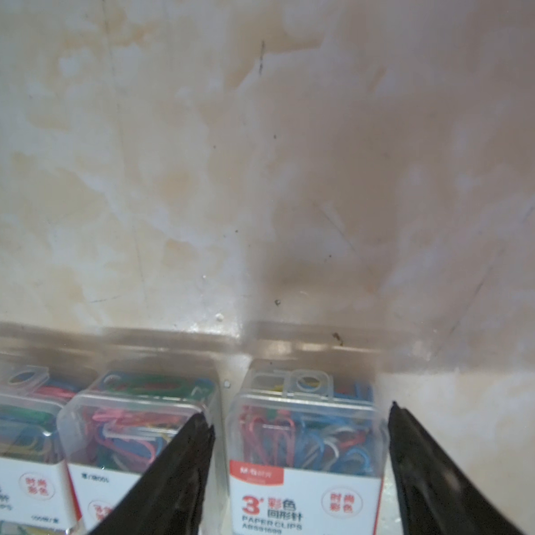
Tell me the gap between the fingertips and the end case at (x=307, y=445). 0.6 cm
